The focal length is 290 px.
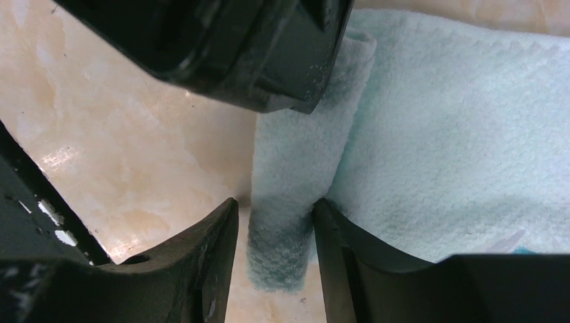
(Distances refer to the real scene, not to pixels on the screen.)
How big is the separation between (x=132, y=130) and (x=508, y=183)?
0.599 feet

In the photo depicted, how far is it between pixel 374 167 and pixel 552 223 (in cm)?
9.3

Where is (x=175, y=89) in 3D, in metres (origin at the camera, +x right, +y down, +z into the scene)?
(-0.049, -0.033, 0.130)

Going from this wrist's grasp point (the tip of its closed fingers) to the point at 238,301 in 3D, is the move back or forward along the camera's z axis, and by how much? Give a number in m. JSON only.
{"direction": "forward", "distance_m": 0.025}

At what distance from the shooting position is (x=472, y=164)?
13.7 centimetres

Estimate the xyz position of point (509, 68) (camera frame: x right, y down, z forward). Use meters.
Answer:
(0.095, -0.040, 0.122)

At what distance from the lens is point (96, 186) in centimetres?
14.5

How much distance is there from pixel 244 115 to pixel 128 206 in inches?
3.07

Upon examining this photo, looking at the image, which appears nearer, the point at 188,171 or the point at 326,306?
the point at 326,306

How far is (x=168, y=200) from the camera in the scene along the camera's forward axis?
14.9 cm

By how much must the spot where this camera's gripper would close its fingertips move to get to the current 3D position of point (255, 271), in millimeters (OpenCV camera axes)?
(-12, 36, 2)

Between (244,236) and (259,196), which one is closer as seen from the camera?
(259,196)

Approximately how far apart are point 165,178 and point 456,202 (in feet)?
0.477

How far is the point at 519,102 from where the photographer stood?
128 mm

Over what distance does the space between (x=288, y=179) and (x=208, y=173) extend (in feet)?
0.141

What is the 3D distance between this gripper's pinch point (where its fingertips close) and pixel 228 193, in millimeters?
26

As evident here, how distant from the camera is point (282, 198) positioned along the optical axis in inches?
5.25

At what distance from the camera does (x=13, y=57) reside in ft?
0.405

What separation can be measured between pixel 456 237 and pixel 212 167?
125 mm

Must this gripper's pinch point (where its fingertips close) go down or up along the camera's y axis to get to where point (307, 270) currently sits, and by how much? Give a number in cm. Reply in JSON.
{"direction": "down", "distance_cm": 4.1}

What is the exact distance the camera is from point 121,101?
132 millimetres

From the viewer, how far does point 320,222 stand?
0.126 meters

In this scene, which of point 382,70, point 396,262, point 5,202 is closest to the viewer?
point 396,262

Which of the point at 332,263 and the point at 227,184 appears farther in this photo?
the point at 227,184

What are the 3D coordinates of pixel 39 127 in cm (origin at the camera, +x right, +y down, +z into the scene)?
(-11.5, -1.7, 13.4)

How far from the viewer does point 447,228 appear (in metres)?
0.142

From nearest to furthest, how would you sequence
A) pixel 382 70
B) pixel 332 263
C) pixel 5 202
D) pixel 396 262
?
1. pixel 396 262
2. pixel 332 263
3. pixel 382 70
4. pixel 5 202
